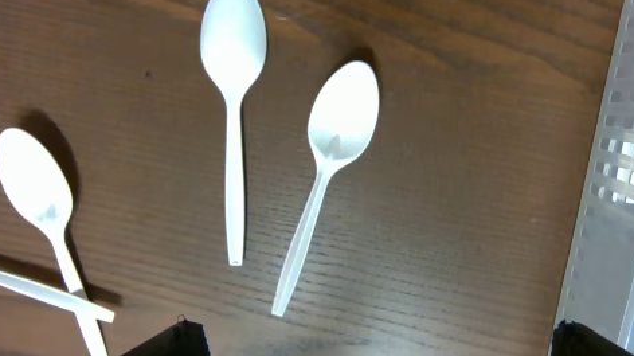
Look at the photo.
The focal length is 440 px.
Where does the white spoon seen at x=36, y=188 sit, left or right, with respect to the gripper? Left.
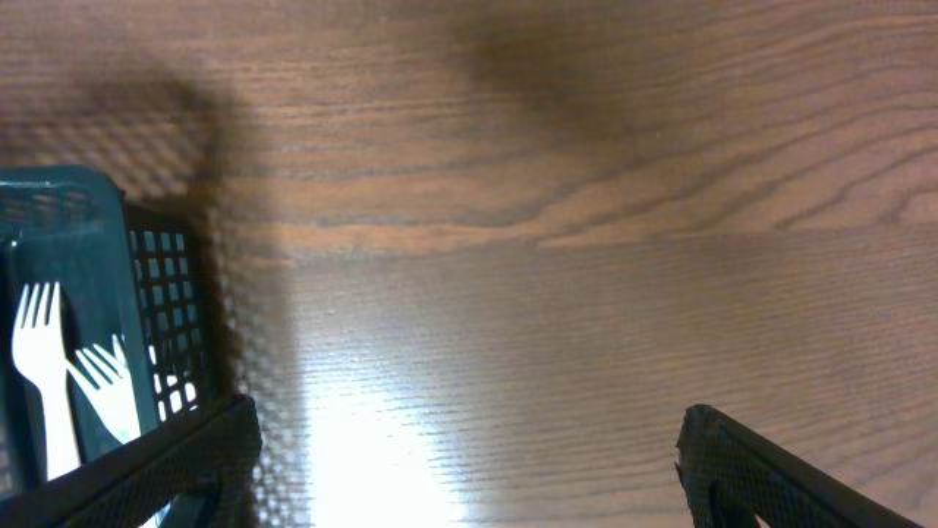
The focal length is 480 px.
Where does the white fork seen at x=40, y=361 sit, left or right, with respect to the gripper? Left.
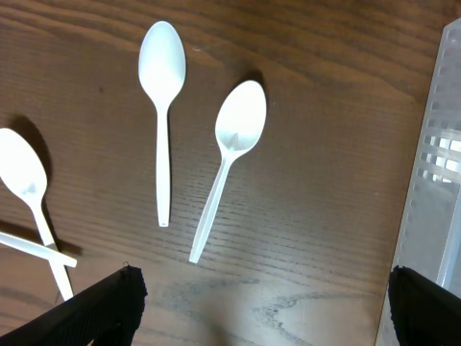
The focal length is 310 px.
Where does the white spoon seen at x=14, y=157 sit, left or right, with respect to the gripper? Left.
